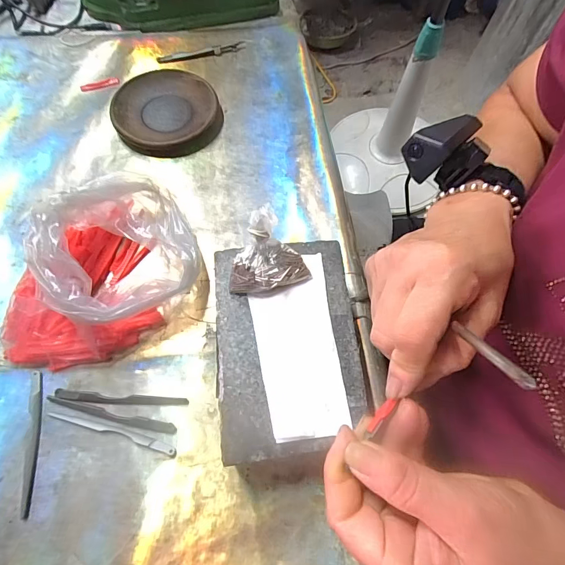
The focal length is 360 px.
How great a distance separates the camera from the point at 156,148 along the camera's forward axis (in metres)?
0.38

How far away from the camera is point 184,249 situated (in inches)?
12.25

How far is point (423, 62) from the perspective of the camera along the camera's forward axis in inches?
30.33

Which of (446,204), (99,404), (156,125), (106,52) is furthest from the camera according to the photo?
(106,52)

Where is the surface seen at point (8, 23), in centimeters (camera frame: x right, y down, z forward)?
(-37.0, -34.9, 49.0)

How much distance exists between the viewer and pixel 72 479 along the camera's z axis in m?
0.27

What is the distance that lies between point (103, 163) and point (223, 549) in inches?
14.69

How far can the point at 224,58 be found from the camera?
454mm

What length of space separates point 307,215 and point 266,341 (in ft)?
0.54

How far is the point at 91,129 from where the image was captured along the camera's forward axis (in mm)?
404

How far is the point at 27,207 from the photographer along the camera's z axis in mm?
357

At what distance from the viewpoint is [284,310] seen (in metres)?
0.26

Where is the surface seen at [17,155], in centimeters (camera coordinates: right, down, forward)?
(-28.1, -13.5, 38.5)

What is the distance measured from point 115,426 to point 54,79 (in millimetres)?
410

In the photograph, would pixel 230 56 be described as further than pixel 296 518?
Yes

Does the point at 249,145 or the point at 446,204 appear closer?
the point at 446,204

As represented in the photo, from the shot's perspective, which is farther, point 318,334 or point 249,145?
point 249,145

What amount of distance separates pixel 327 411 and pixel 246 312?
0.09 m

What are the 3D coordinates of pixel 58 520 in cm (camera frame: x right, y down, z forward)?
(-15.9, 16.9, 25.8)

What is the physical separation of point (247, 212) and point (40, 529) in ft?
0.99

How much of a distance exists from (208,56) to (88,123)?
0.17 m

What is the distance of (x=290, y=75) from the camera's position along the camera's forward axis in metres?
0.45

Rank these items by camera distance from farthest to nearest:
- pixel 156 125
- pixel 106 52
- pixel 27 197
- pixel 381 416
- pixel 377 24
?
1. pixel 377 24
2. pixel 106 52
3. pixel 156 125
4. pixel 27 197
5. pixel 381 416
